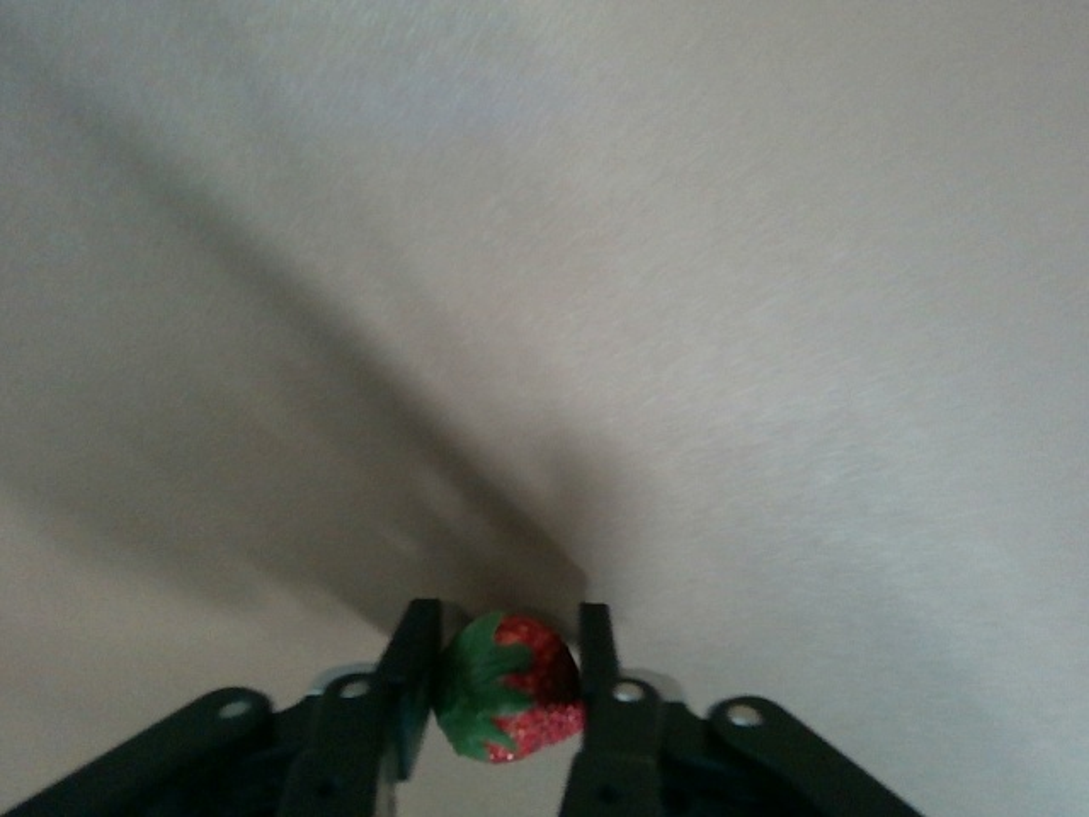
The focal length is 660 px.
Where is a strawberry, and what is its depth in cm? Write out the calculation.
Location: (506, 688)
Endpoints: (434, 716), (572, 657)
Size in pixels = sqrt((572 - 434)**2 + (716 - 657)**2) = 150 px
True size ~ 3.2 cm
Distance from the camera = focal length * true size / size in pixels = 660 * 3.2 / 150 = 14.1 cm
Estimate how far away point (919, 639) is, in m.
0.160
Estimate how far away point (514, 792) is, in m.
0.168
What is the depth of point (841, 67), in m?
0.129
